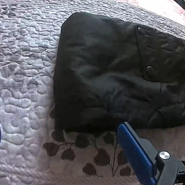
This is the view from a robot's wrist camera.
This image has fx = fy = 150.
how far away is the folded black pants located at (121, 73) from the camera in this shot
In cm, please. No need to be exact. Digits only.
25
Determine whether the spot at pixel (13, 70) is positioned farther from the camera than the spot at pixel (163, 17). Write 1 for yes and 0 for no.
0
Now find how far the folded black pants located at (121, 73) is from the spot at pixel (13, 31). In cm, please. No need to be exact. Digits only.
29
